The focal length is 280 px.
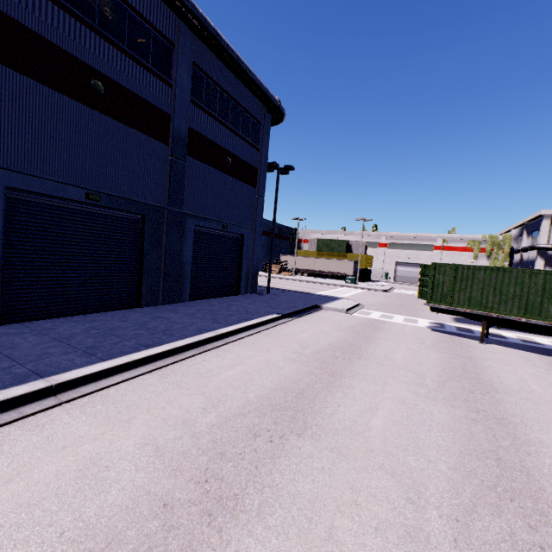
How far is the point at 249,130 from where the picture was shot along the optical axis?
63.6 feet

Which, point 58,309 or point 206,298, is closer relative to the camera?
point 58,309

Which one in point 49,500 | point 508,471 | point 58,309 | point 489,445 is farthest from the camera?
point 58,309

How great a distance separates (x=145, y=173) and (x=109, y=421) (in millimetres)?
11047

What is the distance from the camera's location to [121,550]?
2850mm

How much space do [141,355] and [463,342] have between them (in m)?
13.5

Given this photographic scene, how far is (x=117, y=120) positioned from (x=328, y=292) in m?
23.0

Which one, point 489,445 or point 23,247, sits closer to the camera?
point 489,445

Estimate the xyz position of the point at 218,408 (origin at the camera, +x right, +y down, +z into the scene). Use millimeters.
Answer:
(-1169, 2698, 5625)

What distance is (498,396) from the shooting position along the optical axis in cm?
736

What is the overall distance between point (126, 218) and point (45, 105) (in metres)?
4.58

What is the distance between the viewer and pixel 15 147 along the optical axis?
870cm

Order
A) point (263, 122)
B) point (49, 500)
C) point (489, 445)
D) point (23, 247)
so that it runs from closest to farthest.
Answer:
point (49, 500)
point (489, 445)
point (23, 247)
point (263, 122)

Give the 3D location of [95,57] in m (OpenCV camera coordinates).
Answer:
(-6.79, -8.22, 10.38)

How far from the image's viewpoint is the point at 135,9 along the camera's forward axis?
11.5 meters

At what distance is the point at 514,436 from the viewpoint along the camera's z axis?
5.53 m

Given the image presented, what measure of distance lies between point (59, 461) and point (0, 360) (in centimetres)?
404

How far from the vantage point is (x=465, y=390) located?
24.8ft

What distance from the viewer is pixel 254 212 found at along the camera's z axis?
20734 mm

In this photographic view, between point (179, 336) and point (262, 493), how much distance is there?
6340mm

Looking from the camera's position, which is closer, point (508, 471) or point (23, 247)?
point (508, 471)

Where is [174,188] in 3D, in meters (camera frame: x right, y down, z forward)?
(-5.11, -4.41, 13.91)

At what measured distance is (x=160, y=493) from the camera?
3551mm
